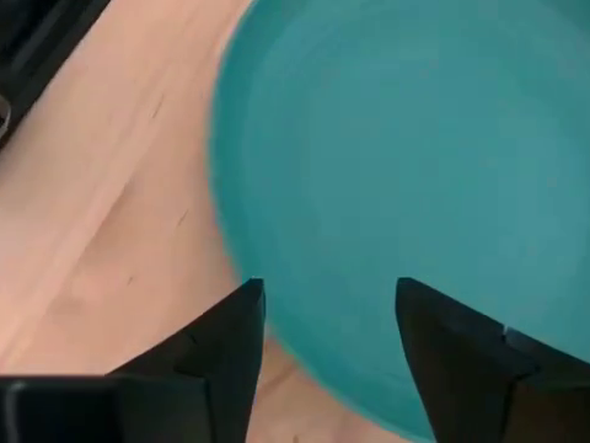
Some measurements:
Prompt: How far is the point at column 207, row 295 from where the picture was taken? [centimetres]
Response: 17.4 cm

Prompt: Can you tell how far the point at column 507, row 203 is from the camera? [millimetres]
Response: 195 mm

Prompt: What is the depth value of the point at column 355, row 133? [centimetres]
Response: 19.0 cm

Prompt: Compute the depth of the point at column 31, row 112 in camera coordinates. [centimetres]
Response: 17.7 cm

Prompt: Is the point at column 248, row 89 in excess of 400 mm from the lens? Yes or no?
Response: no

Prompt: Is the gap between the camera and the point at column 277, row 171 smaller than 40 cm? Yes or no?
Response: yes

